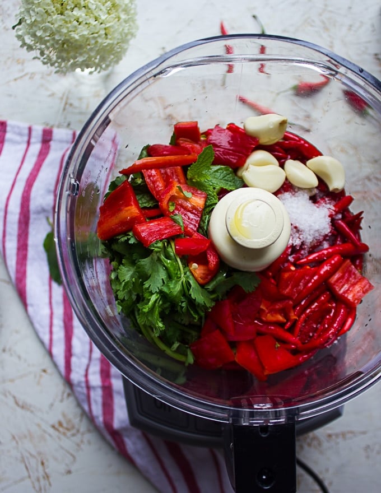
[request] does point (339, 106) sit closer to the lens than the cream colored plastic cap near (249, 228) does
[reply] Nope
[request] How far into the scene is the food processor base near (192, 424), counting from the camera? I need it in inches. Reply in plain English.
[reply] The distance from the camera to the food processor base near (192, 424) is 22.2 inches.
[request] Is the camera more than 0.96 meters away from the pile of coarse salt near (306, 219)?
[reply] Nope
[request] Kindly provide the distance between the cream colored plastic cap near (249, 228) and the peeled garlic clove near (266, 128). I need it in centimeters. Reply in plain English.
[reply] A straight line from the cream colored plastic cap near (249, 228) to the peeled garlic clove near (266, 128) would be 9.8 centimeters long.
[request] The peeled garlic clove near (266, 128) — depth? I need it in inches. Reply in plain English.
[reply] Measured from the camera, the peeled garlic clove near (266, 128) is 21.7 inches away.
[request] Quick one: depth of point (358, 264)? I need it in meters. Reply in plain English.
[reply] The camera is separated from point (358, 264) by 0.576 meters.
